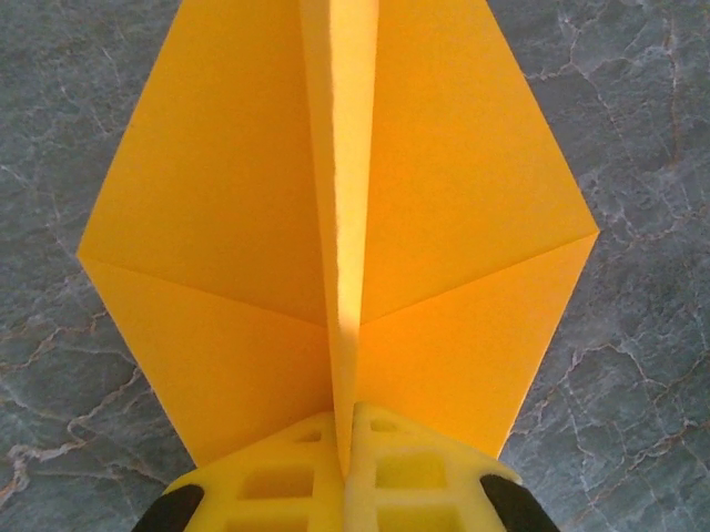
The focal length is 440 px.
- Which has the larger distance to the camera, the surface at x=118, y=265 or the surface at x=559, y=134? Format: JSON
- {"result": "surface at x=559, y=134"}
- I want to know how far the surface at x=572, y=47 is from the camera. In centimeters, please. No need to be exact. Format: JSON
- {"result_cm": 12}
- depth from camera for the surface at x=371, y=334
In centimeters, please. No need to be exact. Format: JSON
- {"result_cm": 9}
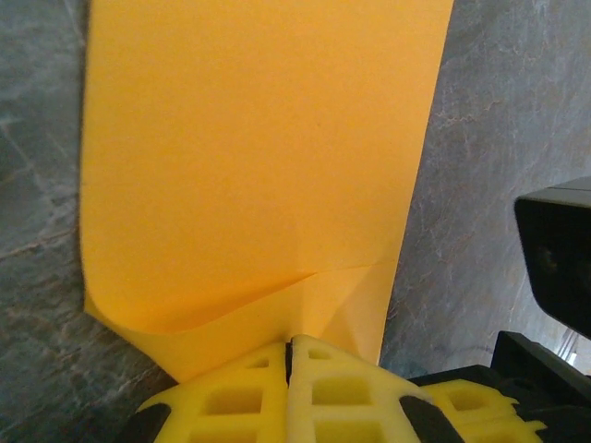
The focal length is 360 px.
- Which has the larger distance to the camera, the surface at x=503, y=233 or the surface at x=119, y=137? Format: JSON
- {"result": "surface at x=503, y=233"}
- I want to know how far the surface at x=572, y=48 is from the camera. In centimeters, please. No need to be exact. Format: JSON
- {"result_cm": 25}
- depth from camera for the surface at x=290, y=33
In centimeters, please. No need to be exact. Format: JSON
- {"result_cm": 8}
